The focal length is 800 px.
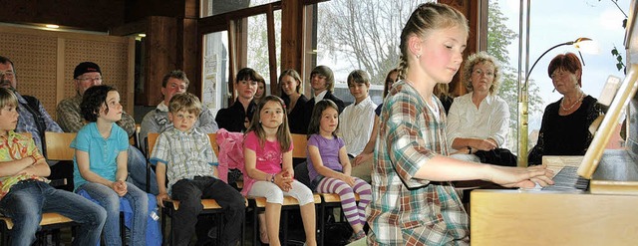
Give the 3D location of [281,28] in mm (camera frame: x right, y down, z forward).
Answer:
(-375, -950, 8016)

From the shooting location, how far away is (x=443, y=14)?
5.69 feet

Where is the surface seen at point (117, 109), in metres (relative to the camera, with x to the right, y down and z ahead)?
(-1.12, -0.08, 4.43)

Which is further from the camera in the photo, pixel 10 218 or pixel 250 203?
pixel 250 203

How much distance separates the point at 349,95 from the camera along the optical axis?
706 centimetres

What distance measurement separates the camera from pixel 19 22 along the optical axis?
10.9 metres

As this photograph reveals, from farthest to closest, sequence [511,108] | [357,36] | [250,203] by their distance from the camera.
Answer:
[357,36], [511,108], [250,203]

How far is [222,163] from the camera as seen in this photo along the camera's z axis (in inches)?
195

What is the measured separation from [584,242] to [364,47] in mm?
5891

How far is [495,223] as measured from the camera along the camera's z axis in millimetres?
1188

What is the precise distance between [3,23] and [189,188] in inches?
294

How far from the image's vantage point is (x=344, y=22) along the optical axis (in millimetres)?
7207

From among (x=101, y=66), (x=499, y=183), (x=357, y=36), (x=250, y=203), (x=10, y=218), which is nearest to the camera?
(x=499, y=183)

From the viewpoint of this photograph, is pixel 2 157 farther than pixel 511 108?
No

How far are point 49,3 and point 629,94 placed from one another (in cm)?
1105

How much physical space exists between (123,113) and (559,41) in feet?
9.52

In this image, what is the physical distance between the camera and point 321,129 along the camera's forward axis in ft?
17.0

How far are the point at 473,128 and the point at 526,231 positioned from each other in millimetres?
3856

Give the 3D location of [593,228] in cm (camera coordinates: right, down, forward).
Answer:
(39, 15, 113)

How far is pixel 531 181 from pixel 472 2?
443 centimetres

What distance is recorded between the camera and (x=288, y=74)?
634 centimetres

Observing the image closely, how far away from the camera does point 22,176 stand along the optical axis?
3.91 metres

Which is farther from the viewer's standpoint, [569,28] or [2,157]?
[569,28]
